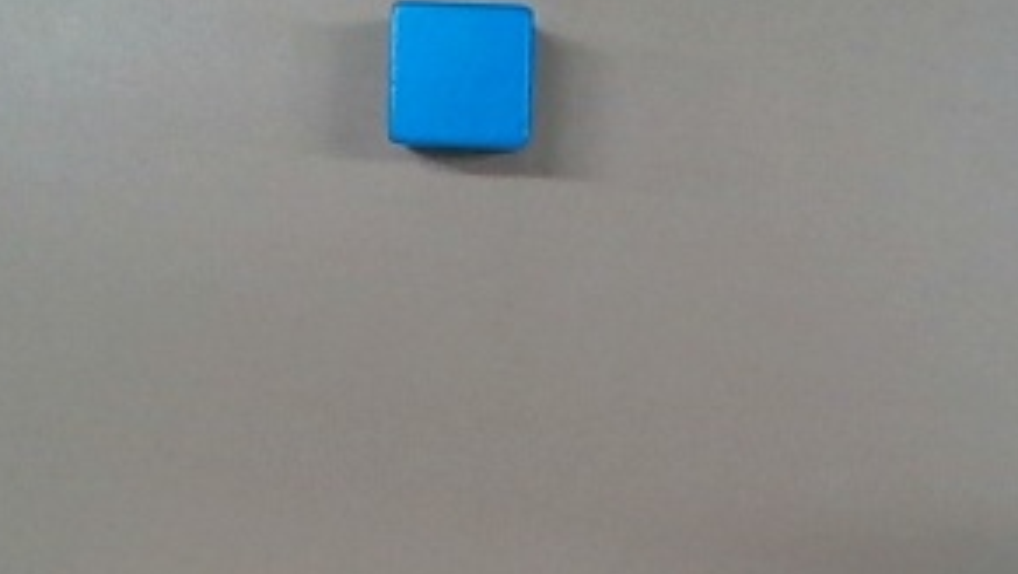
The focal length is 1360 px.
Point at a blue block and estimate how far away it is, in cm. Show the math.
Position in the image: (463, 61)
Opposite edges: (390, 77), (533, 77)
Size in pixels = 533 - 390 = 143 px
Physical size ≈ 5.1 cm
Depth = focal length * physical size / size in pixels = 1360 * 5.1 / 143 = 48.5 cm
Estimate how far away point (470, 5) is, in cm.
47.9
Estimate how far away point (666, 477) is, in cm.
55.3
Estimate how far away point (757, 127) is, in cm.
53.1
